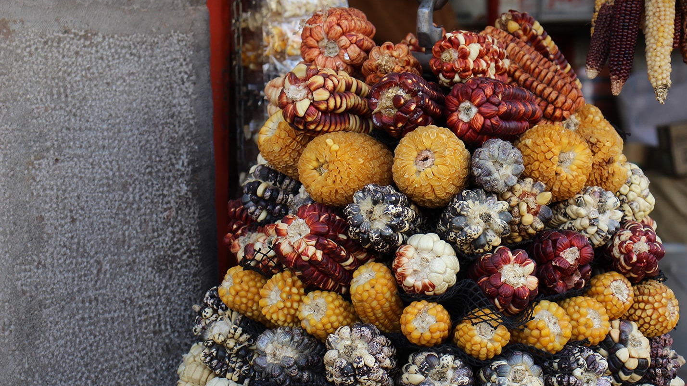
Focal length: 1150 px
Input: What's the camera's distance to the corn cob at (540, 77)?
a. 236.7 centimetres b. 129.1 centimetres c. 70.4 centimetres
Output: b
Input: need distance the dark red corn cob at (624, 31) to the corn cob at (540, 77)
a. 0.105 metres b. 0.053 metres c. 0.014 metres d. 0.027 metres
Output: a
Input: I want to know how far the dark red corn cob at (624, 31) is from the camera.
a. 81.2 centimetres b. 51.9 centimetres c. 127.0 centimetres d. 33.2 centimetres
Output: c
